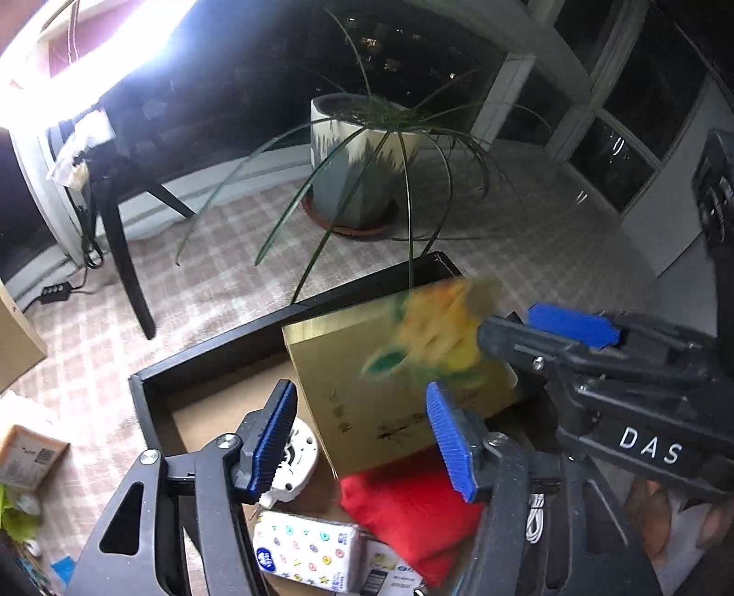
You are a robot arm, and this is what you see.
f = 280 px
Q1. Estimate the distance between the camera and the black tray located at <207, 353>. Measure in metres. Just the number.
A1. 0.189

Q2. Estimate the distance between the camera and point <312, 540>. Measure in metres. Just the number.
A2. 0.137

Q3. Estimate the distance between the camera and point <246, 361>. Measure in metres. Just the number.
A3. 0.227

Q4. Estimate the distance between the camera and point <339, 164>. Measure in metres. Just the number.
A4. 0.258

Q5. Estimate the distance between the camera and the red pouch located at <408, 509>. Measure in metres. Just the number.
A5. 0.157

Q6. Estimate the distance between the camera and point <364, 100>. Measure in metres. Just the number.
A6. 0.268

